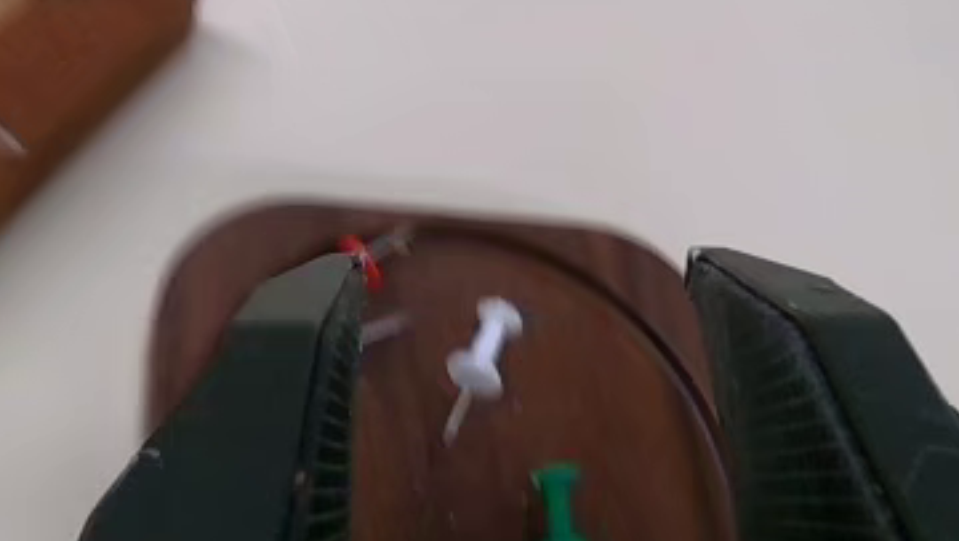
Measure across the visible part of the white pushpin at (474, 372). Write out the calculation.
Real span ≈ 2.3 cm
Edges: (454, 438), (498, 300)
Span in pixels = √((498 − 454)² + (438 − 300)²) = 145 px
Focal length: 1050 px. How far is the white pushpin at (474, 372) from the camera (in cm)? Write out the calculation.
Distance = focal length × real span ÷ span in pixels = 1050 × 2.3 ÷ 145 = 16.7 cm
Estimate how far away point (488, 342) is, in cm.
16.0
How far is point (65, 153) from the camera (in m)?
0.156
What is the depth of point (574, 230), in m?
0.179
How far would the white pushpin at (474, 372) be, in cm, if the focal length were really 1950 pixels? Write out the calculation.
Distance = focal length × real span ÷ span in pixels = 1950 × 2.3 ÷ 145 = 30.9 cm
